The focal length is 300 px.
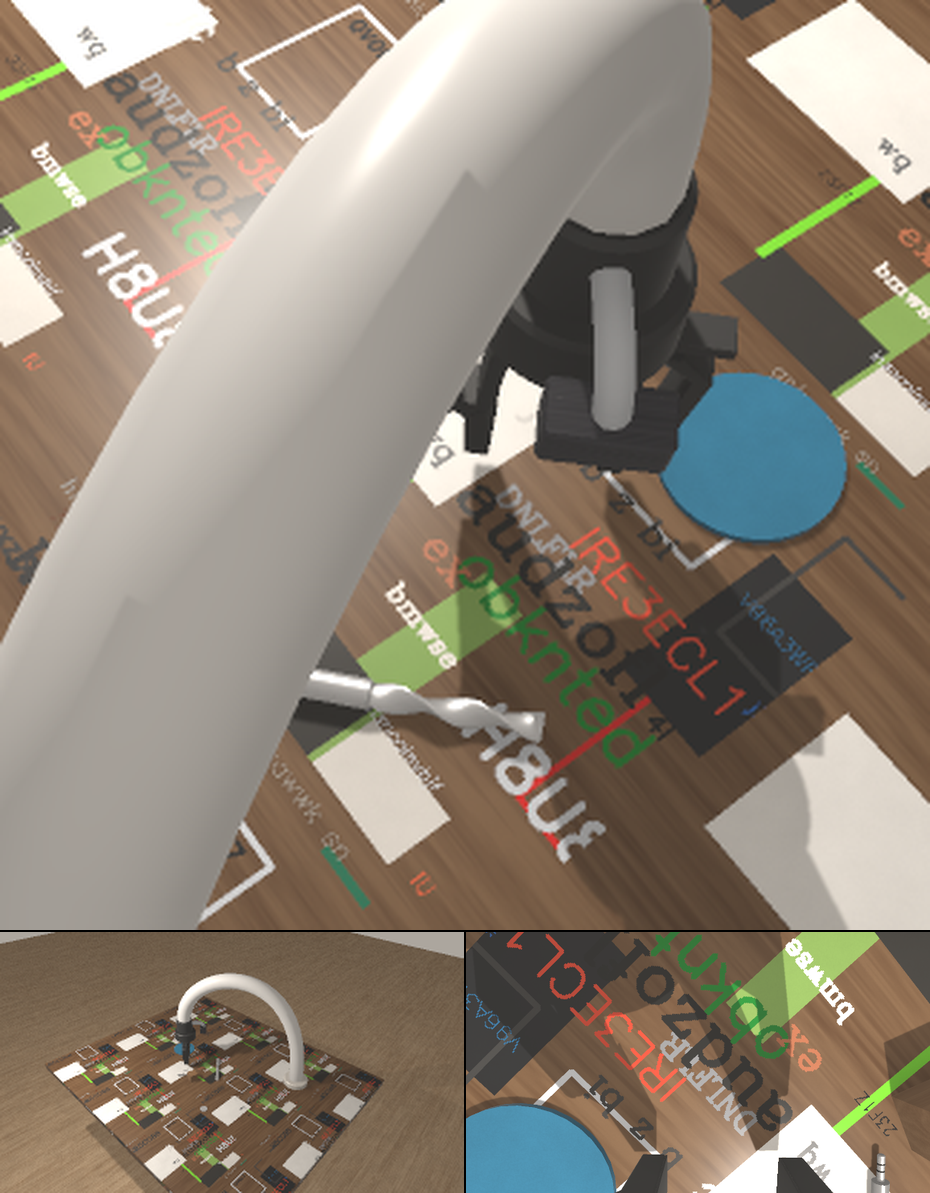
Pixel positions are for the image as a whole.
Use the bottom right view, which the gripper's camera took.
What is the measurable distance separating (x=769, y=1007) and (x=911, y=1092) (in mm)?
77

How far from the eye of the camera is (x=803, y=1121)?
145mm

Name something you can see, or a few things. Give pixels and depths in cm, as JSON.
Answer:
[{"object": "plug", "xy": [880, 1182], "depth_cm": 14.4}, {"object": "coaster", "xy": [523, 1161], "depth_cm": 14.2}]

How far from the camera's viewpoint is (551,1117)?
13.9 cm

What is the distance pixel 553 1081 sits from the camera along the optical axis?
0.141m

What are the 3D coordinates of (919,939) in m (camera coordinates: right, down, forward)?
(0.098, -0.054, 0.133)

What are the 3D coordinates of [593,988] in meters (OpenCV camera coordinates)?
(-0.046, -0.033, 0.135)

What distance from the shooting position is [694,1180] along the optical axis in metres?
0.149

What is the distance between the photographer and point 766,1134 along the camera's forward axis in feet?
0.478

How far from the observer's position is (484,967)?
0.438 feet

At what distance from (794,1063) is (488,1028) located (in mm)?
140

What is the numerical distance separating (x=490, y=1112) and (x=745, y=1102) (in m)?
0.117

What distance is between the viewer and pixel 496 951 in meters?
0.133

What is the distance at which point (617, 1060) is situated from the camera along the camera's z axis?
140 mm

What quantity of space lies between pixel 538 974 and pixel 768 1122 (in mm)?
124
